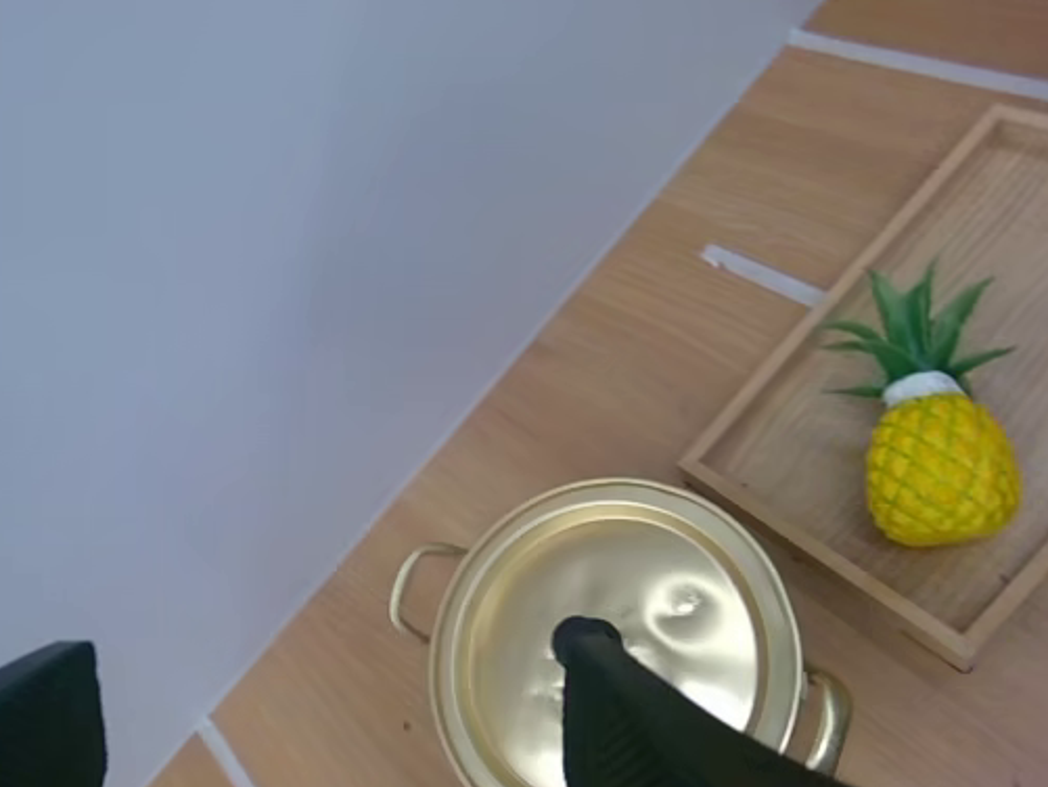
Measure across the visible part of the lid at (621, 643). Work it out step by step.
True span: about 18.5 cm
Edge pixels: (442, 735), (771, 566)
Apparent span = sqrt((771 - 442)^2 + (735 - 566)^2) = 370 px
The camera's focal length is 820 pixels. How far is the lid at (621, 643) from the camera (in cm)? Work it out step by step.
Depth = focal length * true span / apparent span = 820 * 18.5 / 370 = 41.0 cm
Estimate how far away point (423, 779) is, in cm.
50.4
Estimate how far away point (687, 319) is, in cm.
54.1
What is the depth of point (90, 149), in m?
0.346
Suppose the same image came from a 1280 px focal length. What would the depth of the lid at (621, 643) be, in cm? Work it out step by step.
Depth = focal length * true span / apparent span = 1280 * 18.5 / 370 = 64.0 cm
